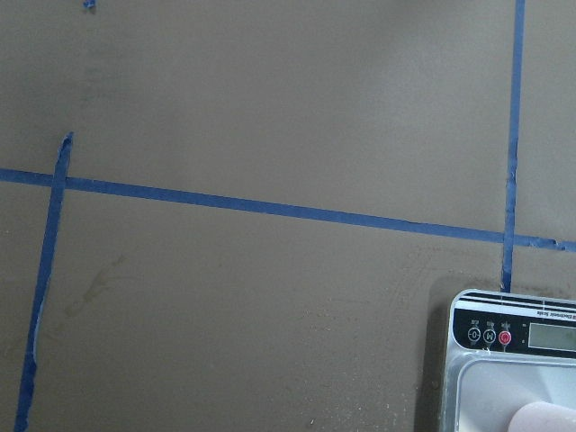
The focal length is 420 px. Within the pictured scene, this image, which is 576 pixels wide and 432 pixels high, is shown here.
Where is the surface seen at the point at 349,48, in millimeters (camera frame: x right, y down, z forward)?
(57, -158, 388)

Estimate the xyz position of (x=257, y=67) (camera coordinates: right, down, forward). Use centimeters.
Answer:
(-2.7, -13.5, 37.4)

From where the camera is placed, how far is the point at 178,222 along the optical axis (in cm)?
35.4

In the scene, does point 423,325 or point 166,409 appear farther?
point 423,325

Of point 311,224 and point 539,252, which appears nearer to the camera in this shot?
point 311,224

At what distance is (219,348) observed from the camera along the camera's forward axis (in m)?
0.35

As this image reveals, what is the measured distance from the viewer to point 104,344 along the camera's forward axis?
338 millimetres

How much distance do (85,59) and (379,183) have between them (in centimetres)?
27.6

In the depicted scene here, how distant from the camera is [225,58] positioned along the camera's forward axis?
1.214 feet

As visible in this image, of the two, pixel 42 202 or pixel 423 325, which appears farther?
pixel 423 325

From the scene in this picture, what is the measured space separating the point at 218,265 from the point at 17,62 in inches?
9.30

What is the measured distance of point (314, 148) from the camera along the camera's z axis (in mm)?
376

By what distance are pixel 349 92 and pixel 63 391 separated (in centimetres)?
35.0

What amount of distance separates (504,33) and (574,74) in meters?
0.08

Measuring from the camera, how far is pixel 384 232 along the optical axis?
0.38 metres

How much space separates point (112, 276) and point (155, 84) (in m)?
0.17

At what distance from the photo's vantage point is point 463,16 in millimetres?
407

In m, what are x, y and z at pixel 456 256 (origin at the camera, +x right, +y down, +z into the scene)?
(0.156, 0.036, 0.388)

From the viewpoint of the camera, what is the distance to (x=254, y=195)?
0.36 metres

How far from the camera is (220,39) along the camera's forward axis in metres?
0.37

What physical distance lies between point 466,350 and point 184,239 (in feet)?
0.85
